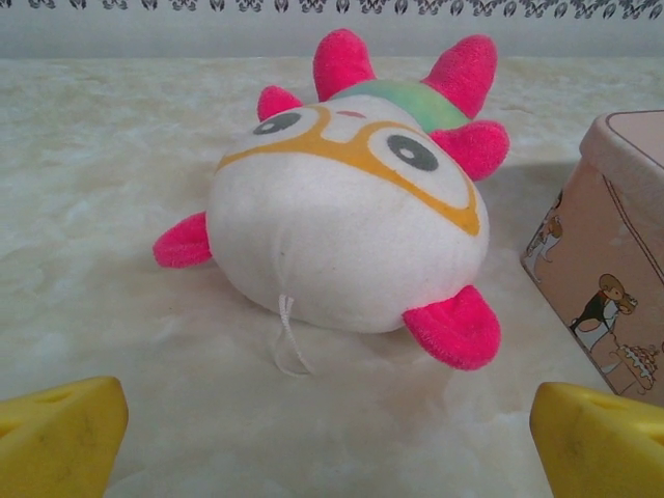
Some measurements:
Estimate the camera's range to the spot at pixel (407,270). Answer in a sentence. Answer: I'd estimate 14.0 centimeters.
Depth of the spot at pixel (459,64) from the viewer? Tell me briefly. Answer: 23.0 centimeters from the camera.
What distance separates the spot at pixel (407,270) from the spot at pixel (459,64)? Answer in a sentence. Answer: It's about 15.1 centimeters.
Say how far the spot at pixel (542,58) is from the spot at pixel (374,289). Tell me briefly. Answer: Approximately 44.1 centimeters.
